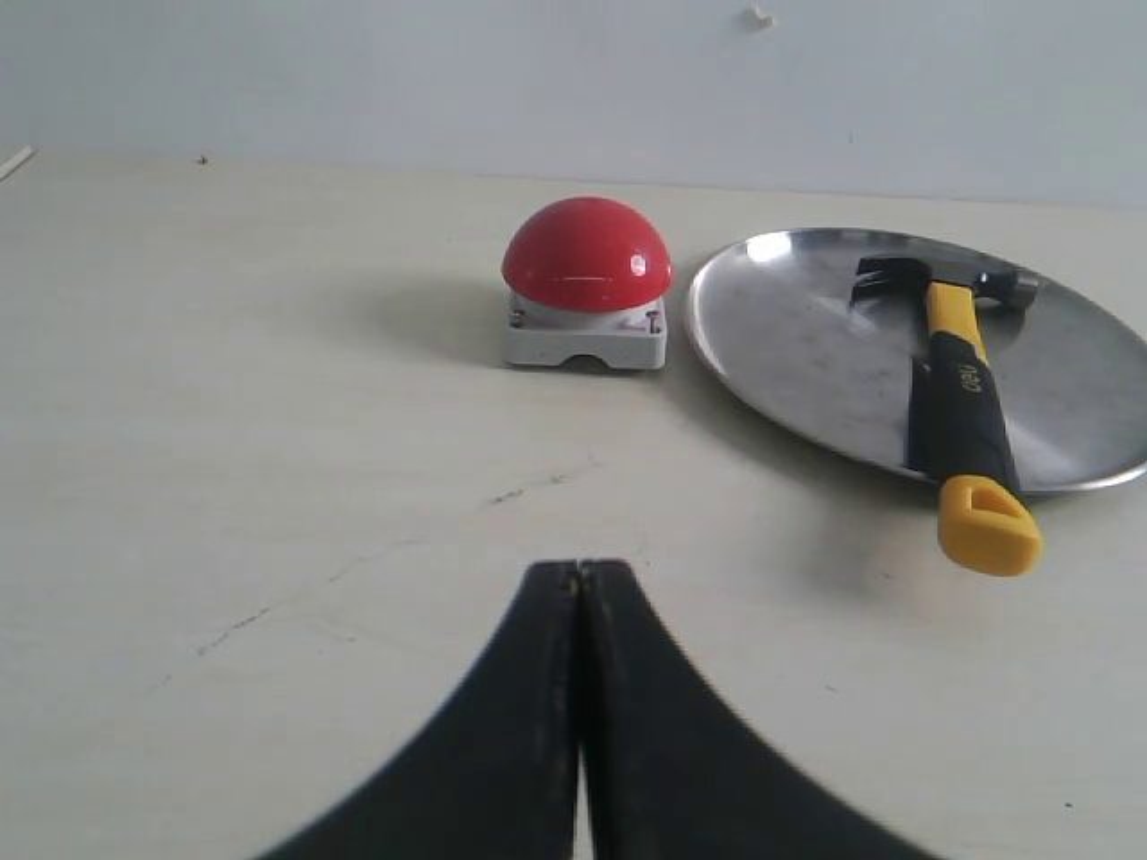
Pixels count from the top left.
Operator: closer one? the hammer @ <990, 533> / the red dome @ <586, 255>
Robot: hammer
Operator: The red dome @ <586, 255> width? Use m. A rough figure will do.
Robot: 0.08
